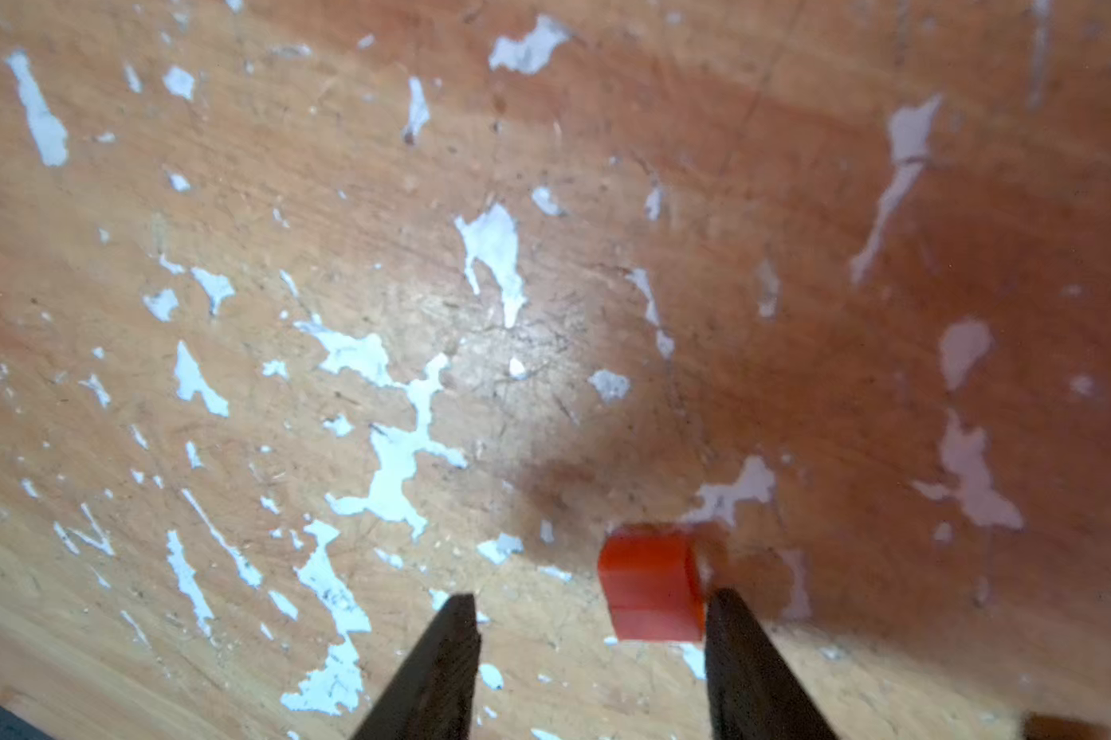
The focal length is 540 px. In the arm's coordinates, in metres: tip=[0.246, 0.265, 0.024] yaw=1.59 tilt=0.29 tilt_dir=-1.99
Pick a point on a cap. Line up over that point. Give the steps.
Cap: pixel (653, 584)
Spot straight below the gripper: (604, 601)
Offset right in the picture: about 0.009 m
Offset up in the picture: about 0.006 m
Picture right, in the arm's axes = (cos(yaw), sin(yaw)) = (cos(1.59), sin(1.59)) = (-0.019, 1.000)
Picture up, in the arm's axes = (-sin(yaw), cos(yaw)) = (-1.000, -0.019)
Move = offset right * picture right + offset up * picture up = 0.009 * (-0.019, 1.000) + 0.006 * (-1.000, -0.019) = (-0.006, 0.009) m
Target = tip + move = (0.246, 0.265) + (-0.006, 0.009) = (0.240, 0.274) m
Length of the move = sqrt((-0.006)^2 + 0.009^2) = 0.011 m
Lined up before moving (within 0.02 m)? 0.011 < 0.02, so yes
